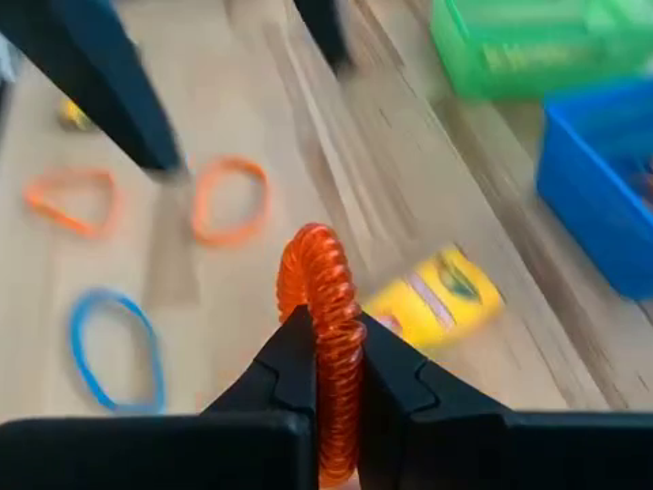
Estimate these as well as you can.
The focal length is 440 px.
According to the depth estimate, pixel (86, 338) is 8.8 inches from the camera.
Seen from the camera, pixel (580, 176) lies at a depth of 9.4 inches.
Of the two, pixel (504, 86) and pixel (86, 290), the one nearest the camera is pixel (86, 290).
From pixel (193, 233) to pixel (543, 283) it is 7.9 inches.
